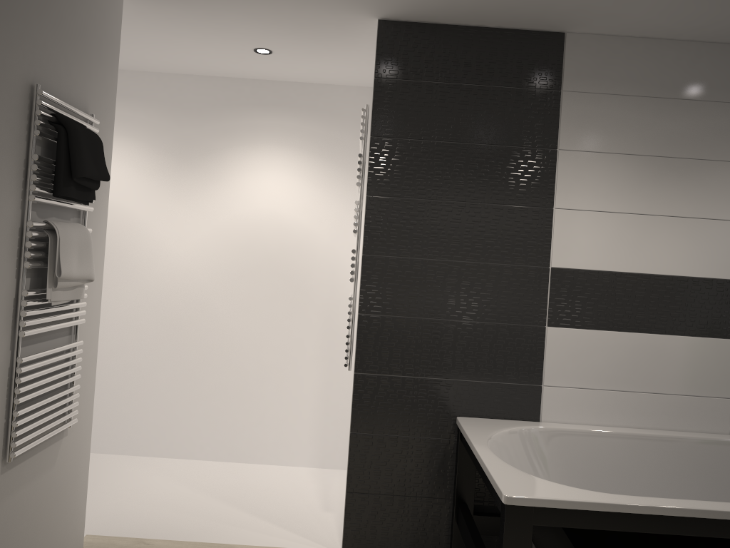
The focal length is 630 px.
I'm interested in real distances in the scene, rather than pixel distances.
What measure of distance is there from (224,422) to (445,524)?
1.77m

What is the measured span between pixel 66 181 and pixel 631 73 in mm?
2524

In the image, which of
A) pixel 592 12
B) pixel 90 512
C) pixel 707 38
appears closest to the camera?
pixel 592 12

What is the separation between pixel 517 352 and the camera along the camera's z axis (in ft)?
9.79

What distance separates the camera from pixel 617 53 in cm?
300

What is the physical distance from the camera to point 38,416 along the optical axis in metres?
2.28

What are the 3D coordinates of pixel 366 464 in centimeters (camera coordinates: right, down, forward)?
(1, 99, 297)

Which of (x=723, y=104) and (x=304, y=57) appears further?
(x=304, y=57)

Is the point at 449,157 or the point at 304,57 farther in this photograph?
the point at 304,57

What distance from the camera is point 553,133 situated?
3.00 meters

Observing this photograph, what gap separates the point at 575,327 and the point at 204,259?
7.86 feet

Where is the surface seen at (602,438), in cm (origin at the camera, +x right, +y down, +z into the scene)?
(109, 85, 289)

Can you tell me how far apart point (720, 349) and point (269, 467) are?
2.74 metres

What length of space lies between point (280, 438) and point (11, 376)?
2.25 meters

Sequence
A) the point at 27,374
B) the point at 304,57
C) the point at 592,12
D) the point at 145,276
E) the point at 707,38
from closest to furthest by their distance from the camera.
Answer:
the point at 27,374 → the point at 592,12 → the point at 707,38 → the point at 304,57 → the point at 145,276

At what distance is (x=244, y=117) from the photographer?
4185 millimetres

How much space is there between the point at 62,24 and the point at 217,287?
2127 millimetres

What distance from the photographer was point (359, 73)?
3.91 metres

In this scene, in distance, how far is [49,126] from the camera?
7.26 feet

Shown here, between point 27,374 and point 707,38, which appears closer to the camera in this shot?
point 27,374

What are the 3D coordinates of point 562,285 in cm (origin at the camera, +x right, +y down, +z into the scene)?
(93, 15, 299)

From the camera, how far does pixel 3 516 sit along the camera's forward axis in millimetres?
2166

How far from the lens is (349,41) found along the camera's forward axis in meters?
3.35
